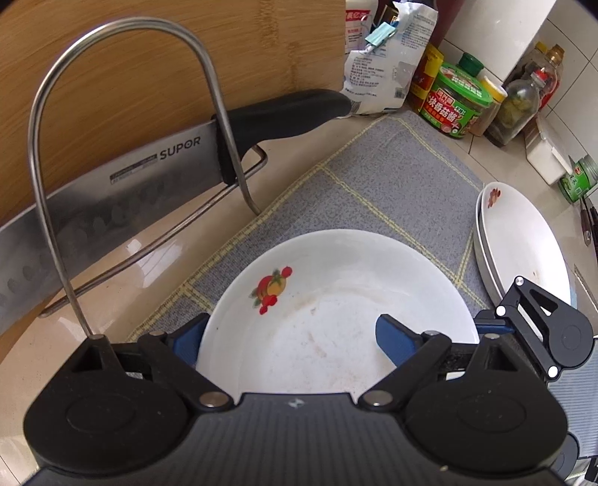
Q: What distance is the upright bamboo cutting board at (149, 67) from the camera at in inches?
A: 3.3 inches
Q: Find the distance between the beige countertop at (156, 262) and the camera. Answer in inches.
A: 6.5 inches
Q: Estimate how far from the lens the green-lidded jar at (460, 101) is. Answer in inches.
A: 10.8 inches
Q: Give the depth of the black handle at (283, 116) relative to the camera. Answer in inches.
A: 5.7 inches
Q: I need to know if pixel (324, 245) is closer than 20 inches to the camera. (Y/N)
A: Y
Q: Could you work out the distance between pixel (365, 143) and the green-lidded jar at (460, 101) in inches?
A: 6.4 inches
